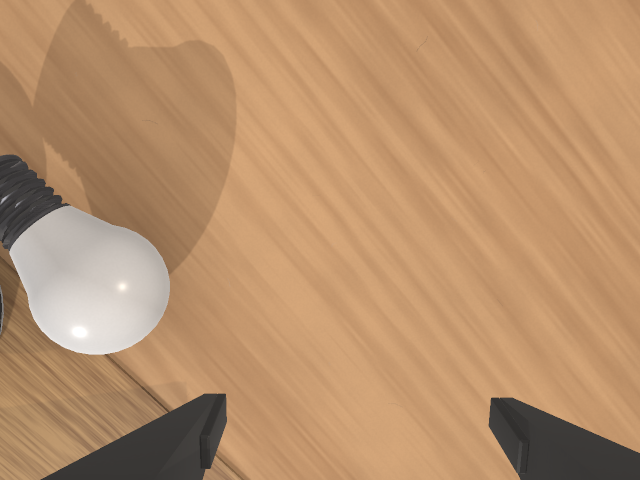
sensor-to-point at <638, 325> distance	194 millimeters.
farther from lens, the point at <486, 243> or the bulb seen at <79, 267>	The point at <486, 243>.
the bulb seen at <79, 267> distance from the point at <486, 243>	147 millimeters.
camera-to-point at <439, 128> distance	184 millimeters.
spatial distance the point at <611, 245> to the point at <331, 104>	122 millimeters.
